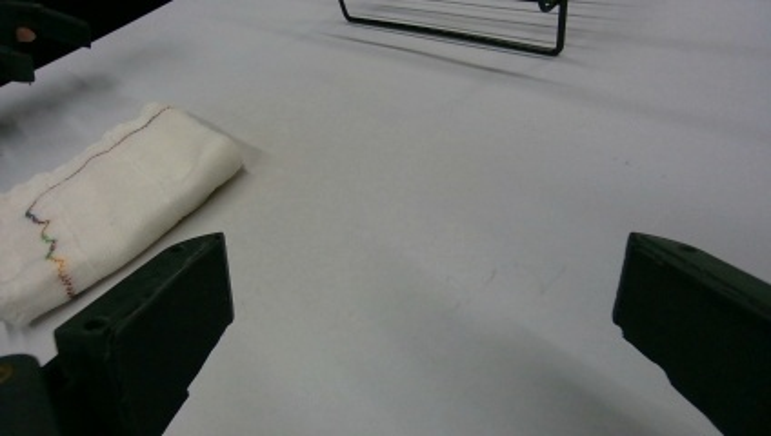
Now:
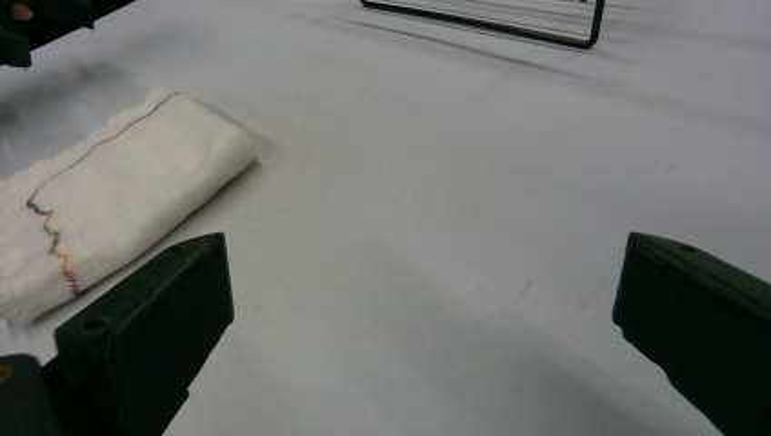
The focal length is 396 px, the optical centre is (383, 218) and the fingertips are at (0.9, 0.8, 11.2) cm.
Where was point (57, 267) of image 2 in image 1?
[53, 271]
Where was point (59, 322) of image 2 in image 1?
[57, 323]
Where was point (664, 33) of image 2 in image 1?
[626, 40]
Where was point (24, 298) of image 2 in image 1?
[22, 301]
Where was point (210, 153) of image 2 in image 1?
[199, 162]
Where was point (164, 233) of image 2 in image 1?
[156, 237]
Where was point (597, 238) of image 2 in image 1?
[566, 232]
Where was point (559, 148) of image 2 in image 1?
[527, 148]
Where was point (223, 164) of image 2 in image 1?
[212, 172]
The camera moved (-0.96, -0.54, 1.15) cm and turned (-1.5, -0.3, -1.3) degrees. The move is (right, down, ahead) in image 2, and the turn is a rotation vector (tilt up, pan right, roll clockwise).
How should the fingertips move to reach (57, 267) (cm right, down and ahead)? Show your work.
Same point in image 1: (53, 271)
Lens distortion: small, but the shift is too small to rely on once the turn is undone
Depth ≈ 18.1 cm
Right of the camera ≈ -15.1 cm
Down from the camera ≈ 2.3 cm
Offset = (right, down, depth) - fingertips = (-15.1, 2.3, 18.1) - (0.9, 0.8, 11.2) = (-16.0, 1.5, 6.9) cm
Between the fingers? no
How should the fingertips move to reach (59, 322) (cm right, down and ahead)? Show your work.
Same point in image 1: (57, 323)
Lens distortion: small
Without the rotation = (57, 323) rotated by (1.5, 0.3, 1.3) degrees = (60, 304)
Parallax in y = 304 - 322 = -18 px
Pixels from centre = 304 - 218 = 86 px
Depth = (focal length * move down - pixels from centre * move ahead) / parallax = (396 * (-0.54) - 86 * 1.15) / (-18) = (-213.84 - 98.9) / (-18) = -312.74 / (-18) = 17.4 cm
Right of the camera ≈ -14.4 cm
Down from the camera ≈ 4.6 cm
Offset = (right, down, depth) - fingertips = (-14.4, 4.6, 17.4) - (0.9, 0.8, 11.2) = (-15.3, 3.8, 6.2) cm
Between the fingers? no
